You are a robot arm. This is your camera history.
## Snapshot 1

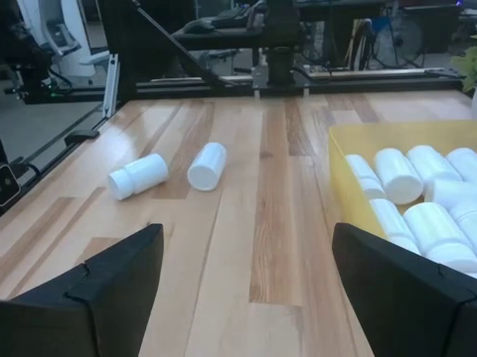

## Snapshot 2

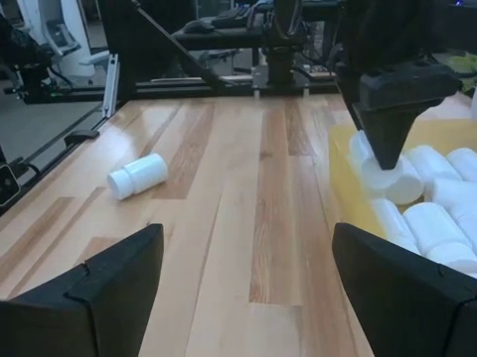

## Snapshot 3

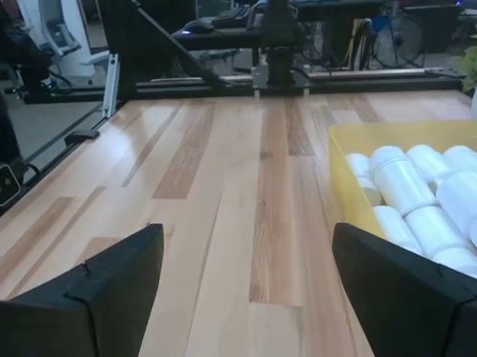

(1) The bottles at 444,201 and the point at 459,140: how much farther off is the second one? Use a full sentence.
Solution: How much farther the point at 459,140 is than the bottles at 444,201 from the camera: 10.4 cm.
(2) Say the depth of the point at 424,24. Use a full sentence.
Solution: The point at 424,24 lies at roughly 255.2 cm from the camera.
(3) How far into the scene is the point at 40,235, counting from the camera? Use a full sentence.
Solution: The range from the camera to the point at 40,235 is 34.9 cm.
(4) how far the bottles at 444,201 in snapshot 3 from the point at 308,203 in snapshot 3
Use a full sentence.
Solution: A string stretched from the bottles at 444,201 in snapshot 3 to the point at 308,203 in snapshot 3 would measure 13.4 cm.
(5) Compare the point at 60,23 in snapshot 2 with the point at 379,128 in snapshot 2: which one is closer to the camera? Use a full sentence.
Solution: Measured from the camera, the closer of the point at 60,23 in snapshot 2 and the point at 379,128 in snapshot 2 is the point at 379,128 in snapshot 2.
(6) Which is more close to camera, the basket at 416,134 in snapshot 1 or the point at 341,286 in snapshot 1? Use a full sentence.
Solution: Looking at the basket at 416,134 in snapshot 1 and the point at 341,286 in snapshot 1, the camera sits closer to the point at 341,286 in snapshot 1.
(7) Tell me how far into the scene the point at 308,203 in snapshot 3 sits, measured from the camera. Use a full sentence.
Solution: The camera is separated from the point at 308,203 in snapshot 3 by 38.4 cm.
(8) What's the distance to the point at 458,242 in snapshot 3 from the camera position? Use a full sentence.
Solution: The distance from the camera to the point at 458,242 in snapshot 3 comes out to 26.7 cm.
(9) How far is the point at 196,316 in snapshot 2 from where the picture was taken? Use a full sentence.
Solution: By my estimate, the point at 196,316 in snapshot 2 is 26.0 cm from the camera.
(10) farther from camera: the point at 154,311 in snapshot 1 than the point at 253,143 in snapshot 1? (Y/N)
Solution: N.
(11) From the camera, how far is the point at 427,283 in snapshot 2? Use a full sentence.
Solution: The distance from the camera to the point at 427,283 in snapshot 2 comes out to 6.7 cm.
